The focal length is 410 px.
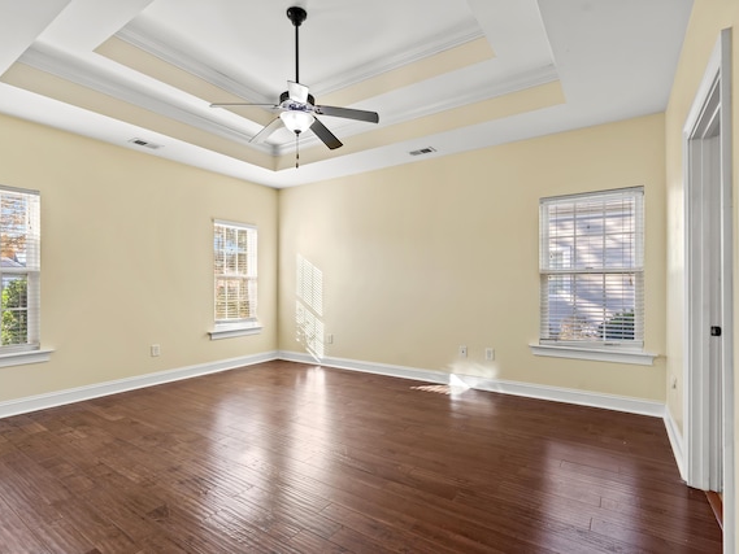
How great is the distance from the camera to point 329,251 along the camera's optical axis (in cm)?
580

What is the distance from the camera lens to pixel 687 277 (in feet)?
7.77

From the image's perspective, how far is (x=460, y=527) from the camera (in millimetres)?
1973

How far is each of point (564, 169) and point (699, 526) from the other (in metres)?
3.11

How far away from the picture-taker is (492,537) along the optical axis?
1902mm

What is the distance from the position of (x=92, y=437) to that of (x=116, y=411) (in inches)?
26.2

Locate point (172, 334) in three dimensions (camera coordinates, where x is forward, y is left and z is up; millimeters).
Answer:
(4911, 2410, -696)

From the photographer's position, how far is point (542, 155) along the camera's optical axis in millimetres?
4200

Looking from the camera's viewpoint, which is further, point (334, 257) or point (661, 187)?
point (334, 257)

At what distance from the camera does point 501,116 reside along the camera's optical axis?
3.77 metres

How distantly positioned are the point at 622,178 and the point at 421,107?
2.02m

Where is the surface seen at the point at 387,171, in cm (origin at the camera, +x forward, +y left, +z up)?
(525, -23, 136)

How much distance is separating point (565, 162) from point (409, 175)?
1.76m

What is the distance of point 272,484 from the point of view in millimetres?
2379

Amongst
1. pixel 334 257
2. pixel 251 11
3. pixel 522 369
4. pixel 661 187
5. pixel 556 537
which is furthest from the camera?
pixel 334 257

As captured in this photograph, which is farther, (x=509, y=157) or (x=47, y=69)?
(x=509, y=157)

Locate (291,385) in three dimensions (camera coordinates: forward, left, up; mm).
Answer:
(4653, 898, -1253)

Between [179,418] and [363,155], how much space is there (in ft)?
10.9

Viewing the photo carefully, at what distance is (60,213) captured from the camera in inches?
155

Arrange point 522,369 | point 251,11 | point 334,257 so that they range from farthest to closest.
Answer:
point 334,257, point 522,369, point 251,11

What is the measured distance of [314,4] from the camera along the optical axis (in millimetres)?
2962

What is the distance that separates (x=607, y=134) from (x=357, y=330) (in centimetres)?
356

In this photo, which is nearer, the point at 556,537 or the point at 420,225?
the point at 556,537
